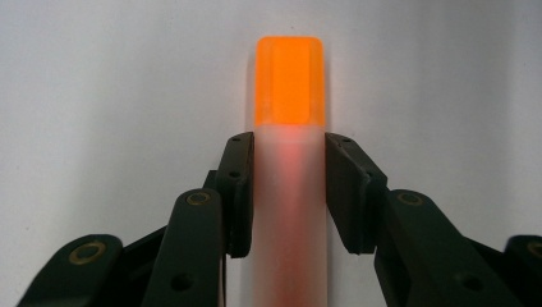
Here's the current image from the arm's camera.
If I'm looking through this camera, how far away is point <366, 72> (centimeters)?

approximately 12.0 cm

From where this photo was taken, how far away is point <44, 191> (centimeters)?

approximately 10.7 cm

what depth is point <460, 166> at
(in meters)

approximately 0.114 m

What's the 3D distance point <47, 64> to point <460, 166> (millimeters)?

approximately 178 mm

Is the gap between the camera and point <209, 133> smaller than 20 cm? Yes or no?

yes

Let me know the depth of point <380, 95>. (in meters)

approximately 0.118 m

